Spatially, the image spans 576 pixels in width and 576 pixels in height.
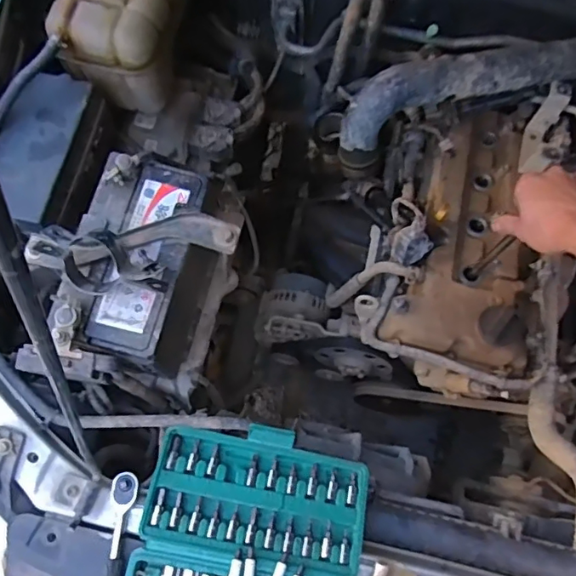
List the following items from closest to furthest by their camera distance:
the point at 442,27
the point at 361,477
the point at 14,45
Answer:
the point at 361,477, the point at 14,45, the point at 442,27

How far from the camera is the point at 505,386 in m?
0.74

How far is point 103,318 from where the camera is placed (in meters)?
0.59

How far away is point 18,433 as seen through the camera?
564 millimetres

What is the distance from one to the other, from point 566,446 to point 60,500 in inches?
24.93

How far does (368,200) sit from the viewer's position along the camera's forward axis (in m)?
0.84

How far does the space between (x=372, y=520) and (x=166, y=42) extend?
67.5 cm

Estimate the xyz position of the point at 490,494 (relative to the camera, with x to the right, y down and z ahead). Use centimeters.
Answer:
(31.0, 31.8, 79.1)

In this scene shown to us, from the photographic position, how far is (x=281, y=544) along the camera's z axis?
545 mm

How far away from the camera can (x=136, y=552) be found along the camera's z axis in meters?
0.53

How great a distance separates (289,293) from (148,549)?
581 mm

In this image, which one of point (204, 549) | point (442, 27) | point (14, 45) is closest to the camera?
point (204, 549)

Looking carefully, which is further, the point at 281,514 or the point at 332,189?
the point at 332,189

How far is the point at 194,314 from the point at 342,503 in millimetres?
357

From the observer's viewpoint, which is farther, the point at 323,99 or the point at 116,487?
the point at 323,99

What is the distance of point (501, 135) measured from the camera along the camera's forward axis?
89.0cm

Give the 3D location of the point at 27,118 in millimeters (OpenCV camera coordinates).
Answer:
(-331, -213, 693)

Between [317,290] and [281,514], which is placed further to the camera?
[317,290]

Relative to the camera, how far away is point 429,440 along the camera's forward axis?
1554mm

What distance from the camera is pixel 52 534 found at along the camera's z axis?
0.56 meters

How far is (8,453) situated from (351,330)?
0.56 m

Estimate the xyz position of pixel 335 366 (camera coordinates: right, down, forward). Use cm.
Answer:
(8.6, 14.2, 94.8)

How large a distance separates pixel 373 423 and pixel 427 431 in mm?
162
